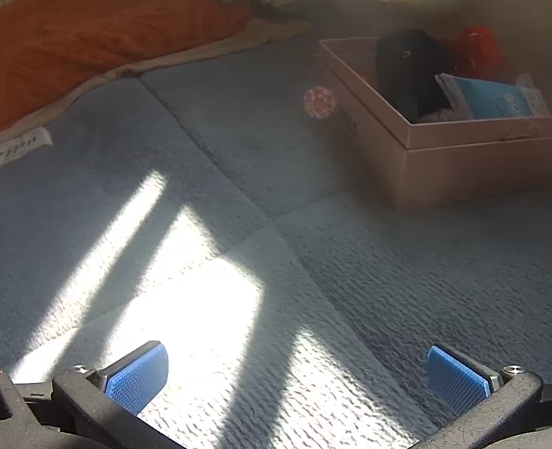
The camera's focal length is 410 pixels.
**what depth is the point at (283, 405) at
In cm, please. Digits only.**
17.6

**Next: the point at (531, 65) or the point at (332, 231), which is closer to the camera?**
point at (332, 231)

**How far is the point at (370, 225) from where the picture was taken in cm? Digits only.**
26.1

**Guess how far the point at (490, 227) is from the lens. In cm, please. Digits only.**
25.4

